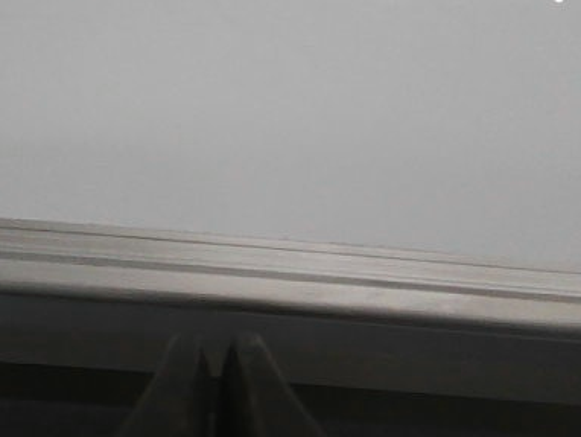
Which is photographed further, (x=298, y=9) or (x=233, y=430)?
(x=298, y=9)

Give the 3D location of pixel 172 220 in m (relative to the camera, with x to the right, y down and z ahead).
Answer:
(-0.033, 0.000, 0.209)

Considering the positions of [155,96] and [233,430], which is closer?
[233,430]

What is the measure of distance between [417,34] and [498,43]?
0.91 inches

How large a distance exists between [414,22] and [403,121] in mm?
29

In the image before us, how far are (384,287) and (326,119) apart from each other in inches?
1.94

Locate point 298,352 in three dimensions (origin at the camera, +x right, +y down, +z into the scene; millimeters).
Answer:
(2, 37, 212)

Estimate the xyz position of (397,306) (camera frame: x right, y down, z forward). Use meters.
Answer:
(0.029, 0.024, 0.209)

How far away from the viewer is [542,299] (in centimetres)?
21.8

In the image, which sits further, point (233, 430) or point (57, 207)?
point (57, 207)

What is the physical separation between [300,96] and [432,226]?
0.171 feet

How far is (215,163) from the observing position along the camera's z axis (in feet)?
0.691

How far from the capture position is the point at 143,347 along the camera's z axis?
0.690 ft

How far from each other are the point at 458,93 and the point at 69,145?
4.39 inches

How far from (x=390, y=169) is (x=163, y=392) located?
135 millimetres

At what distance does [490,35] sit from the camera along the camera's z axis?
21.9cm

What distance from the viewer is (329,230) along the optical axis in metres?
0.213

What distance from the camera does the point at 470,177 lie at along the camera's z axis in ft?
0.716

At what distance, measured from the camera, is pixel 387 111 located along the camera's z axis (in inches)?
8.50

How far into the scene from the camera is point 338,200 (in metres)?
0.214

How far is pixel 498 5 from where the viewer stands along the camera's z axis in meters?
0.220
